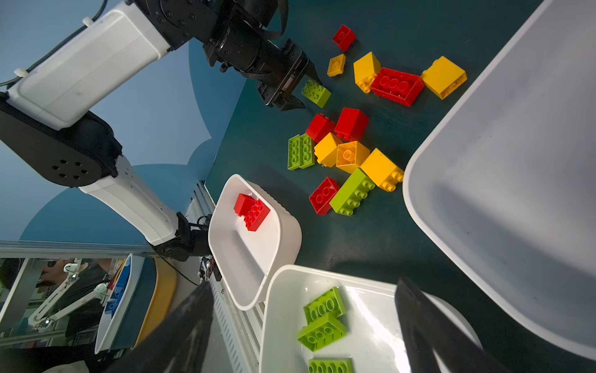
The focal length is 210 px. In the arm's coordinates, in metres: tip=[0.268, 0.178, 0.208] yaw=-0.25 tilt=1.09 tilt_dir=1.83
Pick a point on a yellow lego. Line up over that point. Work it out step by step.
Yellow lego: at (444, 76)
Where the gripper would land: (422, 277)
Offset right in the image ≈ 0.075 m
Offset up in the image ≈ 0.205 m
Image right, in the arm's axes = (cos(yaw), sin(yaw)) = (cos(-0.25), sin(-0.25)) = (0.969, -0.247)
Image up, in the arm's axes = (-sin(yaw), cos(yaw)) = (0.247, 0.969)
Move = offset right × image right + offset up × image up = 0.075 × (0.969, -0.247) + 0.205 × (0.247, 0.969) = (0.123, 0.180) m
Target = tip + move = (0.268, 0.178) + (0.123, 0.180) = (0.391, 0.358) m
Length of the move = √(0.123² + 0.180²) = 0.218 m
Already lined up (within 0.02 m)? 0.218 ≥ 0.02, so no
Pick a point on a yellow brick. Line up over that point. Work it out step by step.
Yellow brick: at (367, 66)
Where the gripper would land: (422, 277)
Offset right in the image ≈ -0.006 m
Offset up in the image ≈ 0.274 m
Image right, in the arm's axes = (cos(yaw), sin(yaw)) = (cos(-0.25), sin(-0.25)) = (0.969, -0.247)
Image up, in the arm's axes = (-sin(yaw), cos(yaw)) = (0.247, 0.969)
Move = offset right × image right + offset up × image up = -0.006 × (0.969, -0.247) + 0.274 × (0.247, 0.969) = (0.062, 0.267) m
Target = tip + move = (0.268, 0.178) + (0.062, 0.267) = (0.330, 0.445) m
Length of the move = √(0.062² + 0.267²) = 0.274 m
Already lined up (within 0.02 m)? 0.274 ≥ 0.02, so no
